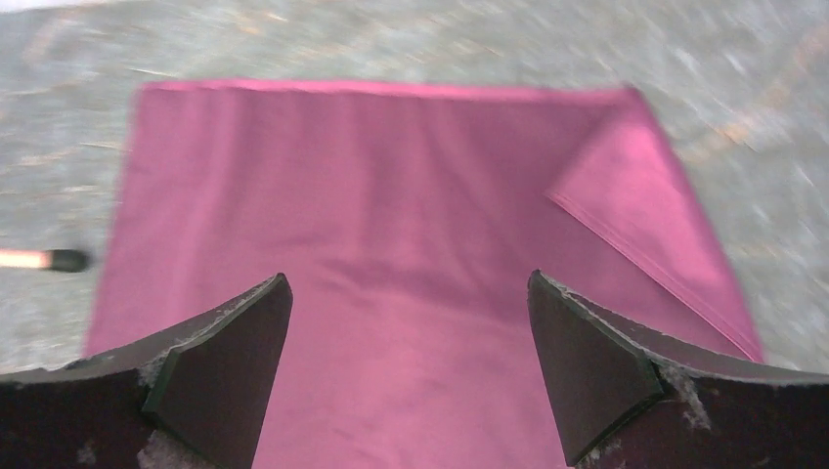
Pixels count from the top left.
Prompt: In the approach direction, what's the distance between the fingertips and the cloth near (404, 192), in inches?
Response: 4.8

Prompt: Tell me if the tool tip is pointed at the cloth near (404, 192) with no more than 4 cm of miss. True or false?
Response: false

